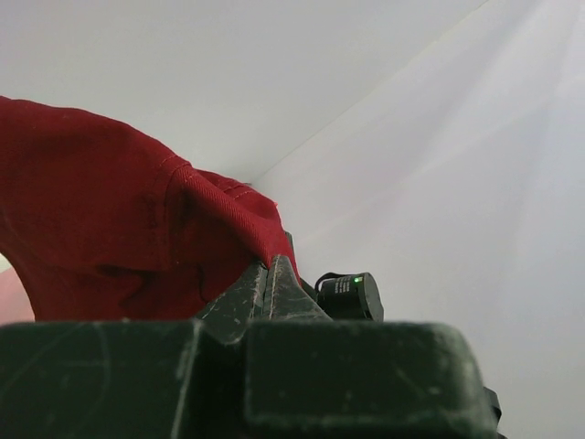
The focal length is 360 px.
Is the hat @ x=101, y=229 further back in the scene than the spot at pixel x=453, y=236? (Y/N)
Answer: N
Is the spot at pixel x=199, y=80 further back in the scene than the spot at pixel x=185, y=191? (Y/N)
Answer: Y
Is the spot at pixel x=65, y=256 further back in the scene than the spot at pixel x=112, y=340? (Y/N)
Answer: Y
Is the spot at pixel x=144, y=329 further back in the scene than the spot at pixel x=38, y=216? (Y/N)
Answer: N
I want to know how far the spot at pixel x=199, y=80 is from the hat @ x=101, y=229. [centimeters] Number only.
Answer: 52.9
What distance is there between the spot at pixel x=38, y=216 and the spot at pixel x=144, y=329, in centimeters? Number only.
Answer: 16.7
Now find how far the spot at pixel x=112, y=340 is from the spot at pixel x=185, y=191. [centimeters] Number only.
Answer: 13.5
